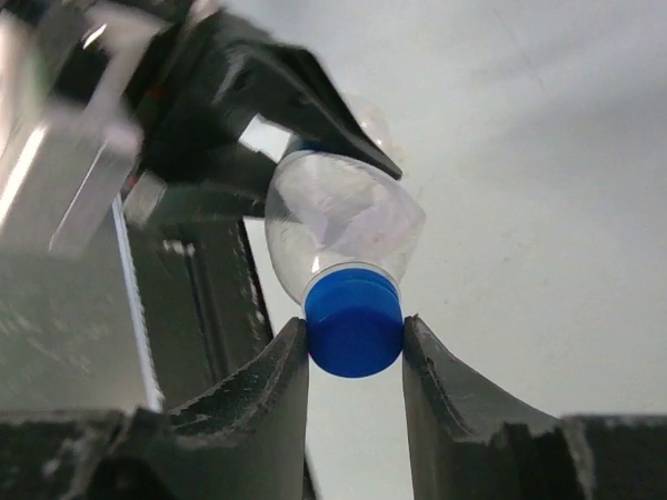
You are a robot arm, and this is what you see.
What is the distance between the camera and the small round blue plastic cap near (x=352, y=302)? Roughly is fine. I'd estimate 0.13 meters.
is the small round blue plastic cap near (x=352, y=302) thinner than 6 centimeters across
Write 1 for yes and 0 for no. 1
